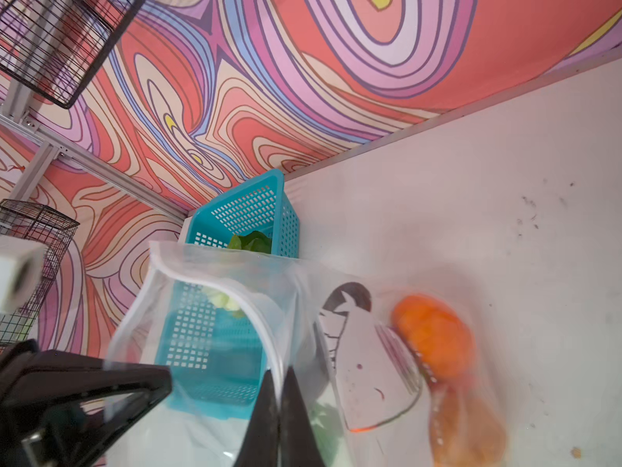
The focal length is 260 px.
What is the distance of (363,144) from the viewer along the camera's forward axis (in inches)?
21.24

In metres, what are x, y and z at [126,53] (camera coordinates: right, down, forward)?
(-0.324, -0.297, 0.422)

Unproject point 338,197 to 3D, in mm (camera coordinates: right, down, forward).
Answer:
(47, -63, 497)

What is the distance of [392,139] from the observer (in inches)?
19.77

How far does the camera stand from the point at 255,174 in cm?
66.0

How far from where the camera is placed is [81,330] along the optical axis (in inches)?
23.47

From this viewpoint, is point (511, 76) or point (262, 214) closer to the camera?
point (511, 76)

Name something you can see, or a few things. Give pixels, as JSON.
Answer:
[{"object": "zipper", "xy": [245, 304]}]

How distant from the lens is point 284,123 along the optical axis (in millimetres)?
521

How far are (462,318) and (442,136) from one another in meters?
0.260

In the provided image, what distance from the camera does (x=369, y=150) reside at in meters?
0.521

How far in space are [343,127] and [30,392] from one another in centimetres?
52.1

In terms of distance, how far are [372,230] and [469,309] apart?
16.2cm

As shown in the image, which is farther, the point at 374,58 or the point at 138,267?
the point at 138,267

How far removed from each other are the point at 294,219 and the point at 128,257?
0.557m

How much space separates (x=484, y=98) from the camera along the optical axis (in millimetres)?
434

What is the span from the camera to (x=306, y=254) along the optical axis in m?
0.483
